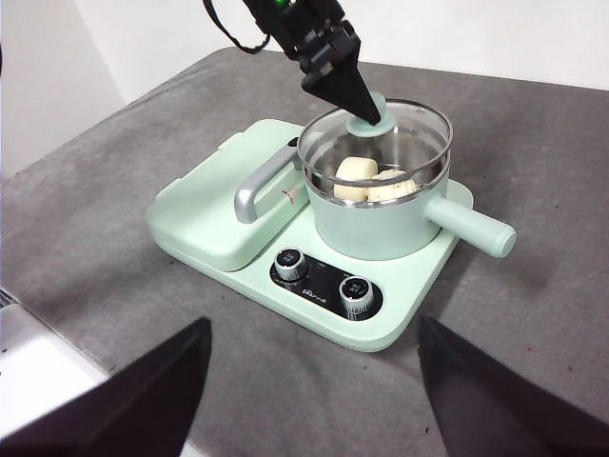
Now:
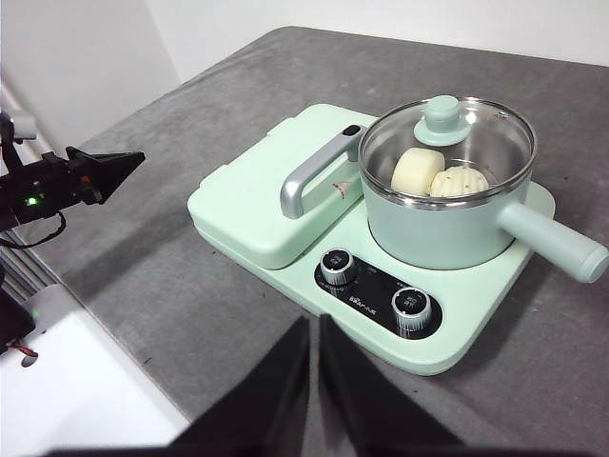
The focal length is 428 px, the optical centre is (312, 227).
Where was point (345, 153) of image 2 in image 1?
[292, 163]
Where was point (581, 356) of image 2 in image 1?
[501, 325]
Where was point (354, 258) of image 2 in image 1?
[304, 255]
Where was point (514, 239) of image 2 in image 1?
[440, 229]
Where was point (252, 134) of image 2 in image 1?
[203, 150]
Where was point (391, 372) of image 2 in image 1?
[343, 353]
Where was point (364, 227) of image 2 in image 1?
[312, 227]
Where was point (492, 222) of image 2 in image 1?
[420, 215]
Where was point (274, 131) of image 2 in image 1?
[224, 146]
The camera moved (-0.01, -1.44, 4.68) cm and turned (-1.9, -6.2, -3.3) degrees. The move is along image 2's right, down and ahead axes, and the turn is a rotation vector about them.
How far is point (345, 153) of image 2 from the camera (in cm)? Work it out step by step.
Same point in image 1: (292, 163)
Lens distortion: small
With the camera's turn undone = (292, 163) rotated by (1.9, 6.2, 3.3) degrees = (343, 149)
Parallax in y = 149 - 153 = -4 px, too small to triangulate
Estimated depth ≈ 48.4 cm
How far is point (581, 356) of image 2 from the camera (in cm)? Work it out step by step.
Same point in image 1: (501, 325)
Lens distortion: small
With the camera's turn undone = (501, 325) rotated by (1.9, 6.2, 3.3) degrees = (552, 328)
Parallax in x = 552 - 581 = -29 px
Pixels from centre = 552 - 312 = 240 px
Depth = (focal length · move right - pixels from centre · move ahead) / parallax = (428 · (-0.01) - 240 · 4.68) / (-29) = (-4.28 - 1123.2) / (-29) = -1127.48 / (-29) = 38.9 cm
